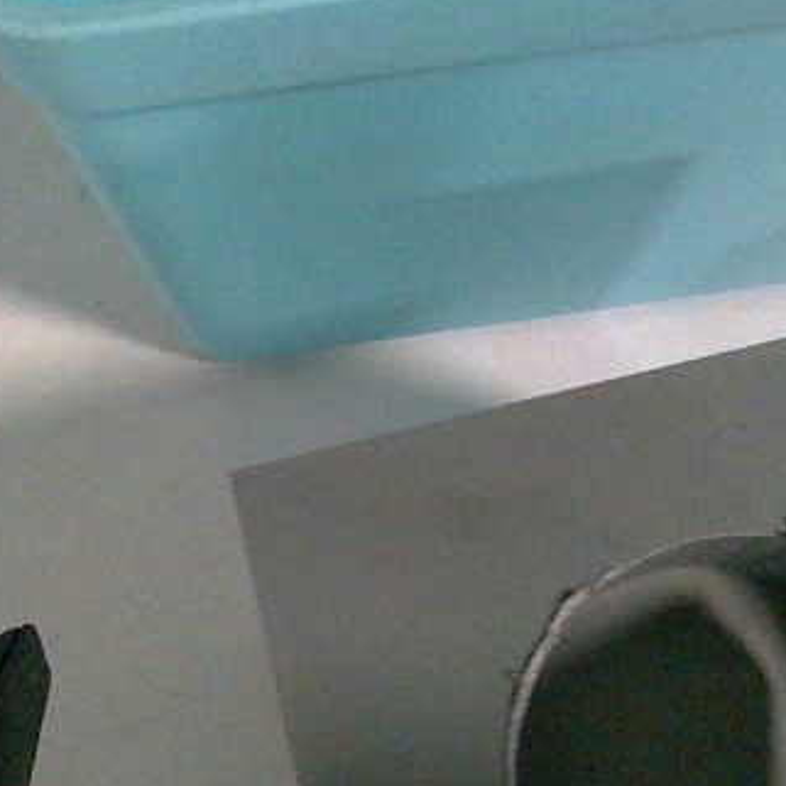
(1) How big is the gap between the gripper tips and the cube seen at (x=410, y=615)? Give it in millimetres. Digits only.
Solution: 5
